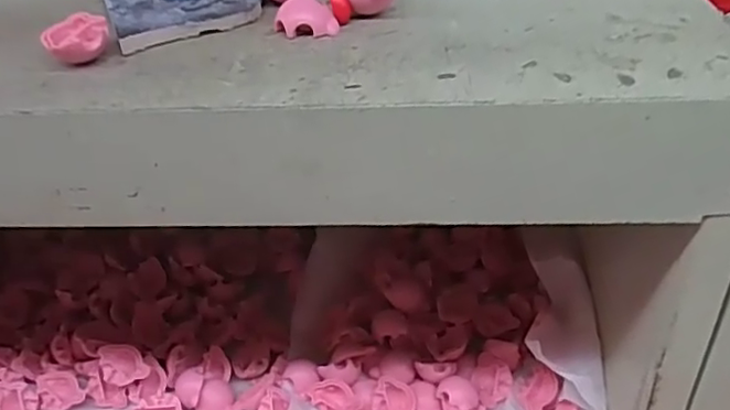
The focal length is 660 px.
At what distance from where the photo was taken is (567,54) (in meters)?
0.28

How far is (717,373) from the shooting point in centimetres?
34.1

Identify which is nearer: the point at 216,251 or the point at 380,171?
the point at 380,171

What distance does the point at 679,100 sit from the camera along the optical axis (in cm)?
25.2

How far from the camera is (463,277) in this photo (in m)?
0.54

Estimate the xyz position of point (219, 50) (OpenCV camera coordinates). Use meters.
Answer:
(-0.067, -0.072, 0.303)

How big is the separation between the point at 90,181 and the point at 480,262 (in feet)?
1.12

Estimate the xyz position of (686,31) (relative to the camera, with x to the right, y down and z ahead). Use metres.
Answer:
(0.141, -0.076, 0.293)

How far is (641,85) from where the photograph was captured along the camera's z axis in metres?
0.26

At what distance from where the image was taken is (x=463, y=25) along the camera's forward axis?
12.29 inches

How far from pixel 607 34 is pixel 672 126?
61 millimetres

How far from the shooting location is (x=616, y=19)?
30.9cm

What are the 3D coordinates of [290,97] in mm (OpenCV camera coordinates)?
(-30, -44, 267)

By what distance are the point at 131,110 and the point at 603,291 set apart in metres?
0.34

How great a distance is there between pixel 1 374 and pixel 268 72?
0.35 m

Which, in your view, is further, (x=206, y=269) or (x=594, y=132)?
(x=206, y=269)

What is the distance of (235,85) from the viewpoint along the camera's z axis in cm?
27.8

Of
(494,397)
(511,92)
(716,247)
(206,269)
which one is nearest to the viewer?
(511,92)

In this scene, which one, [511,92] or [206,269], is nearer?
[511,92]

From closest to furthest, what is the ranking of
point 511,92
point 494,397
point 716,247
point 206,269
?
point 511,92
point 716,247
point 494,397
point 206,269

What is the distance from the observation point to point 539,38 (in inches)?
11.70

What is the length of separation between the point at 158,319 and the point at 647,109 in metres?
0.39

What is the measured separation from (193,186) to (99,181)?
42 millimetres
